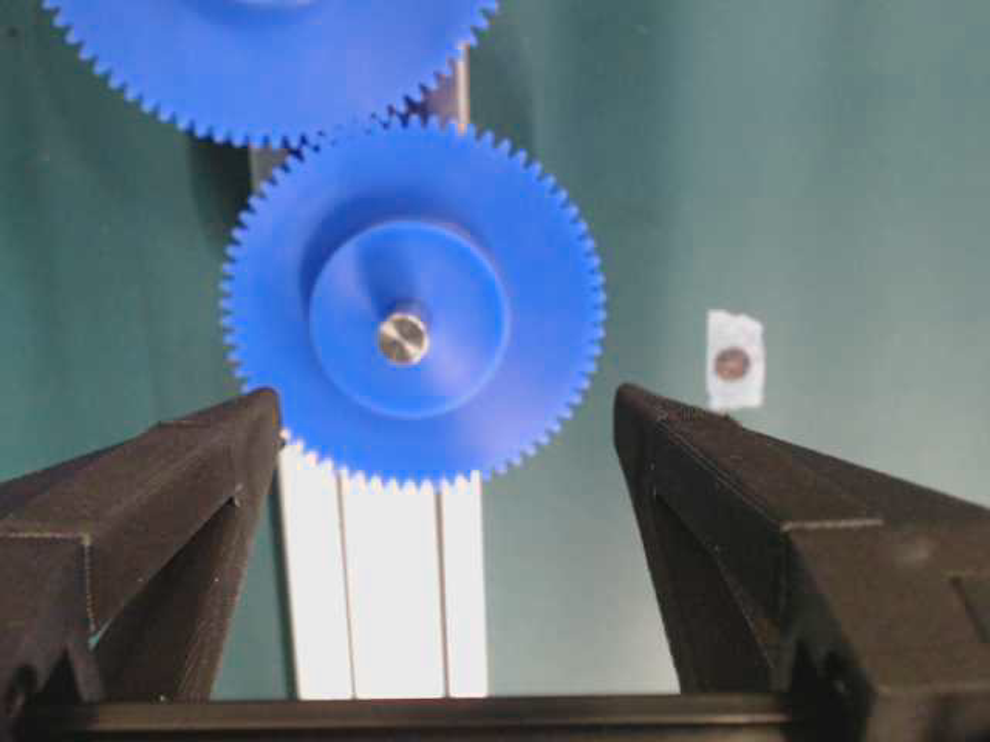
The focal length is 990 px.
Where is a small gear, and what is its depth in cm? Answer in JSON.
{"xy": [412, 302], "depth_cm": 24.8}
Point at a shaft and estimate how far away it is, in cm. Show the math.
Location: (402, 336)
Edges: (403, 311), (403, 364)
Apparent size = 364 − 311 = 53 px
Actual size ≈ 1.3 cm
Distance = focal length × actual size ÷ apparent size = 990 × 1.3 ÷ 53 = 24.3 cm
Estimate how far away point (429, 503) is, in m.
0.320
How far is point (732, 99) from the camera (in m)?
0.296
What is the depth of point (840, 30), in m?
0.290
